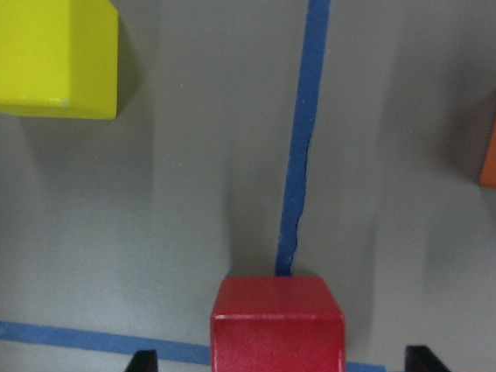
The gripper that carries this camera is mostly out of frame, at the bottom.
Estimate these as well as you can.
The in-plane displacement between the gripper axis and the yellow block located at (43, 56) amounts to 8.2 centimetres to the left and 11.2 centimetres up.
The depth at the yellow block located at (43, 56) is 13.8 centimetres.
The straight-line distance between the gripper tips and the red block located at (278, 345) is 1.6 centimetres.
